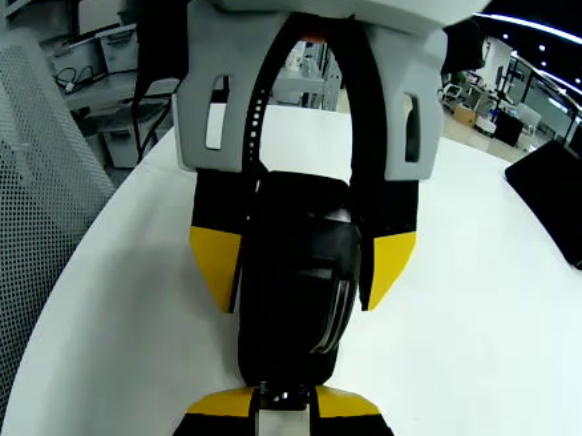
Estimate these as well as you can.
straight-line distance the spot at 457,332 to the black tape measure @ 298,275 = 145 millimeters
shallower of the spot at 457,332 and the spot at 370,21 = the spot at 370,21
depth to the black tape measure @ 298,275 = 96 millimeters
